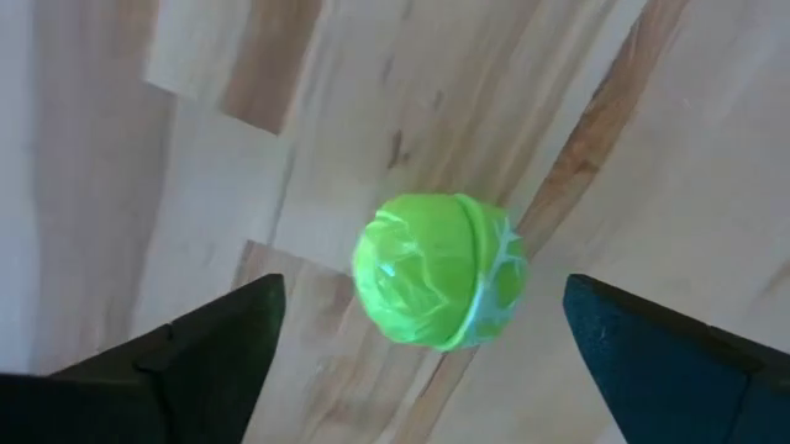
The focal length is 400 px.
### Determine whether the light green ball near (440, 263) is wider than 3 cm. Yes or no?
Yes.

